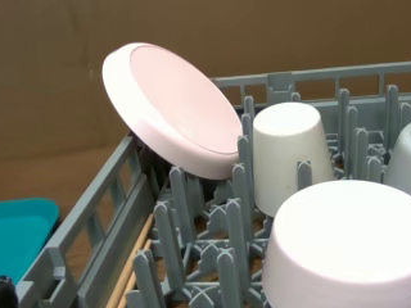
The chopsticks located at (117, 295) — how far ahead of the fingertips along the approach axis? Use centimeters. Around 16.5 centimeters to go.
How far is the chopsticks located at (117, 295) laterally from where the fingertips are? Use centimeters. 7.5 centimeters left, more or less.
